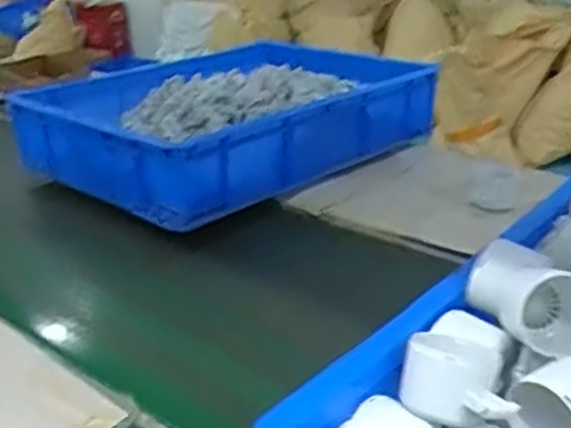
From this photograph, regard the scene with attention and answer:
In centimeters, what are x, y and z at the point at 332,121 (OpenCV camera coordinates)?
(6.7, -13.1, 106.6)

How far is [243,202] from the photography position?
1.043m

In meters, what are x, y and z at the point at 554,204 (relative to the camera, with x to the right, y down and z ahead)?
(0.246, -0.009, 0.694)

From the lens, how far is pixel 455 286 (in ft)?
1.915

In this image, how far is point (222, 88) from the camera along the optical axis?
108.1 centimetres

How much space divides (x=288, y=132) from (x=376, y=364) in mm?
544

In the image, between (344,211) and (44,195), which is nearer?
(344,211)

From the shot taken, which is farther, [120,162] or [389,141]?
[389,141]

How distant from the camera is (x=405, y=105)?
3.893ft

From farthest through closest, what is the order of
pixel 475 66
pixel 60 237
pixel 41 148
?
1. pixel 475 66
2. pixel 60 237
3. pixel 41 148

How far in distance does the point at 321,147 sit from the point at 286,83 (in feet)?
0.386

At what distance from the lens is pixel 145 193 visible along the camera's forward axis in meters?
1.048

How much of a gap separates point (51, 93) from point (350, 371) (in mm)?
830

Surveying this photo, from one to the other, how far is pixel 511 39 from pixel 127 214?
6.906ft

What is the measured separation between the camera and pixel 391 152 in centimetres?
120.8

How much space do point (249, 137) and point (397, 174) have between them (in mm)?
276

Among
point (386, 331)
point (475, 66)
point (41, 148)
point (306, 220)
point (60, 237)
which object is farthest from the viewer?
point (475, 66)

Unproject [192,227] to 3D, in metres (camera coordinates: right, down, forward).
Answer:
(-0.118, 0.017, 0.944)

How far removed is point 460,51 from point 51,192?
1.936 m

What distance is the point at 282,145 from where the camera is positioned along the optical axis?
1019mm

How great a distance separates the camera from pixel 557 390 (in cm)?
46.4

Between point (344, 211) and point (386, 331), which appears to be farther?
point (344, 211)

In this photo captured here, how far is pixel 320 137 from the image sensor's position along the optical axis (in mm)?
1068
